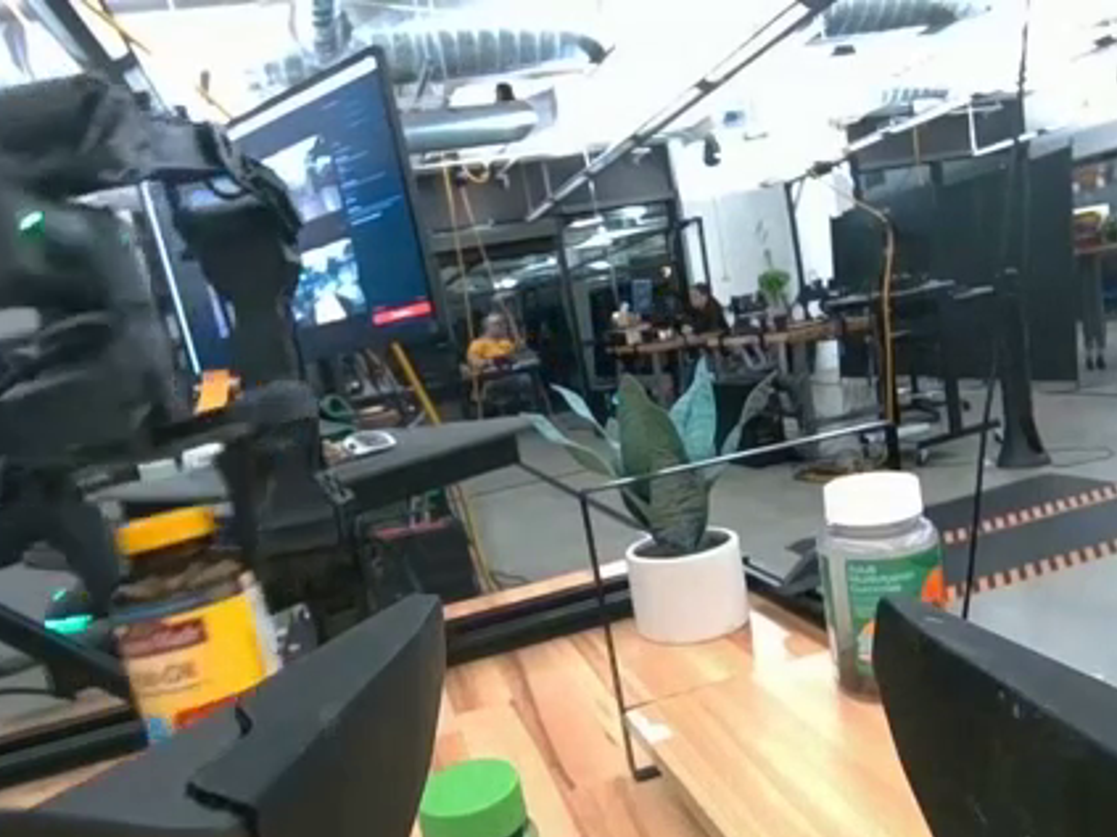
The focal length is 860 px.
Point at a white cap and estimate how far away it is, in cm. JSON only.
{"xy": [872, 500], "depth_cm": 44.7}
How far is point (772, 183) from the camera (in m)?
4.873
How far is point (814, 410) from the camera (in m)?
4.365
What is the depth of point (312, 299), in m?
1.218
